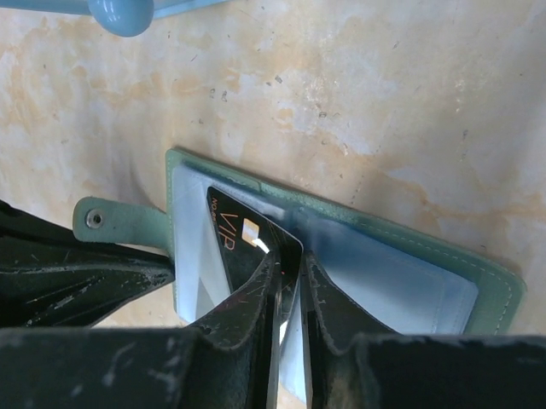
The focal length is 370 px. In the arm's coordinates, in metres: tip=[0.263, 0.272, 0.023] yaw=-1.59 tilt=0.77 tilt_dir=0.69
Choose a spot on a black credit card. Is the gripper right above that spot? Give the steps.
Black credit card: pixel (250, 236)
Going straight down, the gripper lands at: (304, 249)
Error right in the picture ≈ -0.023 m
Error up in the picture ≈ 0.003 m
Picture right, in the arm's axes = (cos(yaw), sin(yaw)) = (cos(-1.59), sin(-1.59)) = (-0.019, -1.000)
Picture up, in the arm's axes = (-sin(yaw), cos(yaw)) = (1.000, -0.019)
Move = error right × picture right + error up × picture up = -0.023 × (-0.019, -1.000) + 0.003 × (1.000, -0.019) = (0.003, 0.023) m
Target = tip + move = (0.263, 0.272) + (0.003, 0.023) = (0.266, 0.295) m
Length of the move = √(0.003² + 0.023²) = 0.023 m
Lined up (within 0.02 m)? 0.023 ≥ 0.02, so no
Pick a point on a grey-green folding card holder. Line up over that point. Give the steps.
Grey-green folding card holder: pixel (109, 221)
Going straight down, the gripper lands at: (304, 249)
Error right in the picture ≈ -0.095 m
Error up in the picture ≈ 0.002 m
Picture right, in the arm's axes = (cos(yaw), sin(yaw)) = (cos(-1.59), sin(-1.59)) = (-0.019, -1.000)
Picture up, in the arm's axes = (-sin(yaw), cos(yaw)) = (1.000, -0.019)
Move = error right × picture right + error up × picture up = -0.095 × (-0.019, -1.000) + 0.002 × (1.000, -0.019) = (0.004, 0.095) m
Target = tip + move = (0.263, 0.272) + (0.004, 0.095) = (0.267, 0.367) m
Length of the move = √(0.004² + 0.095²) = 0.095 m
Lined up before moving (within 0.02 m)? 0.095 ≥ 0.02, so no
